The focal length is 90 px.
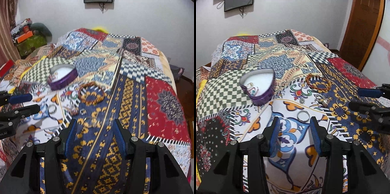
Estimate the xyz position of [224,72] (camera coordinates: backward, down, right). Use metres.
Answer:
(-0.308, -0.107, -0.302)

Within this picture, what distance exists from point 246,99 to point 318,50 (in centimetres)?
52.6

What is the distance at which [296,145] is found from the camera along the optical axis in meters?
0.118

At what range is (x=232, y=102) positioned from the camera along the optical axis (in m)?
0.204

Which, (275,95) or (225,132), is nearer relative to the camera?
(225,132)

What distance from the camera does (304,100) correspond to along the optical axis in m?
0.177

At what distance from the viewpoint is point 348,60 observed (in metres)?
1.645

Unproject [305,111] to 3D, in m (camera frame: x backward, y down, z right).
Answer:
(-0.161, 0.026, 0.022)

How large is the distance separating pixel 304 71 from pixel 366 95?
165mm

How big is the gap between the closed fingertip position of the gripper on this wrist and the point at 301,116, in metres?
0.026

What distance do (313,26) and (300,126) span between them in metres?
1.763

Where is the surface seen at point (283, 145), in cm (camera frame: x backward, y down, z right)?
(-12.0, 7.1, -1.5)

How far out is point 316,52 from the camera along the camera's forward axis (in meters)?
0.349

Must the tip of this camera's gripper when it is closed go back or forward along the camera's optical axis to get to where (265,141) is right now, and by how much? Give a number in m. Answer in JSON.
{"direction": "back", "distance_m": 0.057}

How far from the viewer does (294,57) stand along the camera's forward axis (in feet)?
0.998

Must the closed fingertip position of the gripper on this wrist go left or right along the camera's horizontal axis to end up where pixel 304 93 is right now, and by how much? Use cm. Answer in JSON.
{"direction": "right", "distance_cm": 2.2}

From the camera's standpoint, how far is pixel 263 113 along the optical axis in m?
0.193

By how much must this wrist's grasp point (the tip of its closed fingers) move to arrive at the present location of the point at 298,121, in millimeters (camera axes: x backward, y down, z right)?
(-18, 7, 5)

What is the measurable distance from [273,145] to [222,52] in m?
0.548

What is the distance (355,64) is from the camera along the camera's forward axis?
148.5 centimetres

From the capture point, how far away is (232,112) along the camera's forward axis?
184 millimetres

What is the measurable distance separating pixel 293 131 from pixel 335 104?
99 millimetres

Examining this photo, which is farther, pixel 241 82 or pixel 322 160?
pixel 241 82

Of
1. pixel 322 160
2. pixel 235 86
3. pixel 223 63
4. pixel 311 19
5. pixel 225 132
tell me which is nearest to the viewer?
pixel 322 160

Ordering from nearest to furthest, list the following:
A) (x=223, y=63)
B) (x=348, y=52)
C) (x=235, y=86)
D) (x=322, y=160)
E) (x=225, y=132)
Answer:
(x=322, y=160) < (x=225, y=132) < (x=235, y=86) < (x=223, y=63) < (x=348, y=52)

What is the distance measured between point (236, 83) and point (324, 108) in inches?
10.06

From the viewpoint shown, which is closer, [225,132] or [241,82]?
[225,132]
